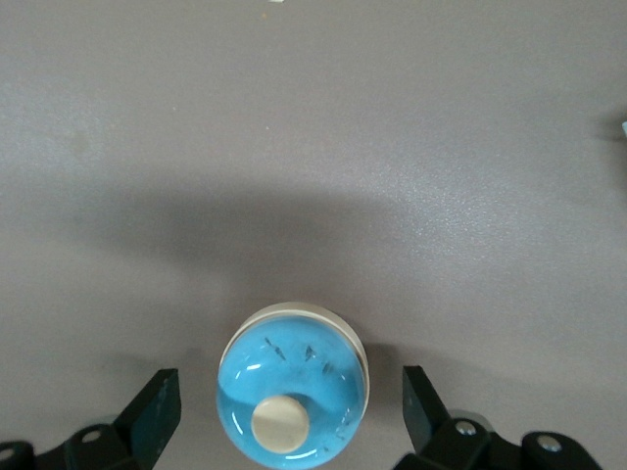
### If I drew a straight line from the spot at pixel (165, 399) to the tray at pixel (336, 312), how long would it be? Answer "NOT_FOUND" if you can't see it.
NOT_FOUND

